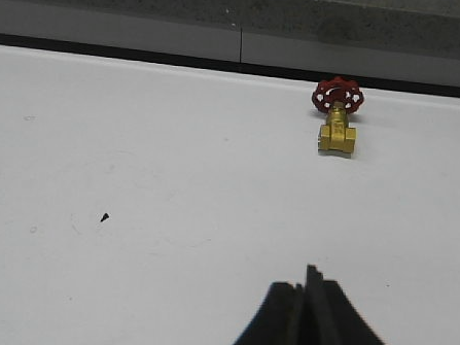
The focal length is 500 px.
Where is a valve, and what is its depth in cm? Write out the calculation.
Pixel: (337, 98)
Edges: (332, 150), (340, 77)
Apparent size = √((340 − 332)² + (150 − 77)²) = 73 px
Real size ≈ 7.3 cm
Depth = focal length × real size / apparent size = 500 × 7.3 / 73 = 50.0 cm
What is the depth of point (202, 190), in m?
0.44
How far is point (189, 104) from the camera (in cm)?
52.1
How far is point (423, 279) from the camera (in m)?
0.40
